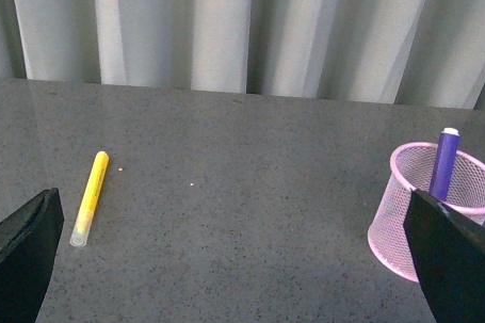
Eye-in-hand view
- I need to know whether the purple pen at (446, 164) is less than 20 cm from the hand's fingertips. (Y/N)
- N
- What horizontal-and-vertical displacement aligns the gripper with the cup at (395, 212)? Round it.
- 17 cm right and 19 cm down
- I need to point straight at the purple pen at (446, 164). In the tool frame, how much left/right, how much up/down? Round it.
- 22 cm right and 15 cm down
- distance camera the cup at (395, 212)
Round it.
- 37 cm
